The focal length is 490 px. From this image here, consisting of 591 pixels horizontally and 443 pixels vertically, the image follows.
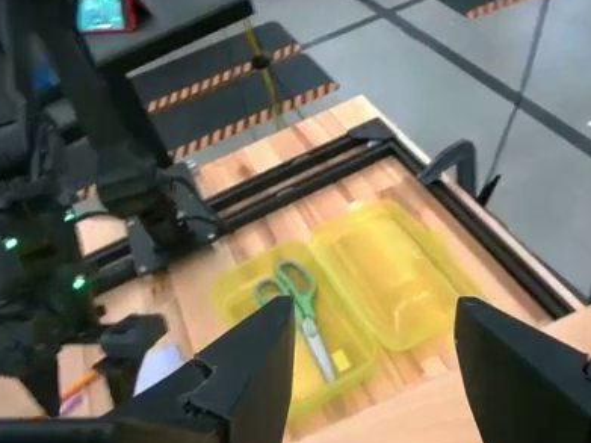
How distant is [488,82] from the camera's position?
89.83 inches

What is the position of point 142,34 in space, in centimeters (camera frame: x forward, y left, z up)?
(98.7, 29.5, 36.5)

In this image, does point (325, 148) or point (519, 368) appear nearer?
point (519, 368)

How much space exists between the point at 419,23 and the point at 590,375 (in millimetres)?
3036

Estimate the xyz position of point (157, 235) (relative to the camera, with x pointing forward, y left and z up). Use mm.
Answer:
(719, 195, -20)

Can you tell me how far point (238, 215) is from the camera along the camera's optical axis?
75.2 cm

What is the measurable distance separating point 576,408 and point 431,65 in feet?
8.679

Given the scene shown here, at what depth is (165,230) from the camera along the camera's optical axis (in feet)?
2.344

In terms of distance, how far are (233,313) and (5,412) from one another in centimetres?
30.8

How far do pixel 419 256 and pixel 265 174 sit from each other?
0.293 metres

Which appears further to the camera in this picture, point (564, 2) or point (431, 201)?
point (564, 2)

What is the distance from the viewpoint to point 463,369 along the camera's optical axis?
3.86 inches

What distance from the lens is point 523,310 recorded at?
555 mm

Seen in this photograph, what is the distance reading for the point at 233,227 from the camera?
29.26 inches

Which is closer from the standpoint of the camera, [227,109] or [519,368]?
[519,368]

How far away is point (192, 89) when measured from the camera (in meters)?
2.752

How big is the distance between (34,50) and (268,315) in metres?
0.472

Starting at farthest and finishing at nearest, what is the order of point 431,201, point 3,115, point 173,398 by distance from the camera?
point 431,201
point 3,115
point 173,398

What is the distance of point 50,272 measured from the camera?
419 mm

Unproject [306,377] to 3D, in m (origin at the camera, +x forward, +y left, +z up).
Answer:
(0.559, -0.013, -0.178)

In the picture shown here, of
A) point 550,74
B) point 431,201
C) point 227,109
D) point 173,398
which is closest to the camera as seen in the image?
point 173,398

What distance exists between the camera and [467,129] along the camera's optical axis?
2096mm

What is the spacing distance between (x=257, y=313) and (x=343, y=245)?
0.585m
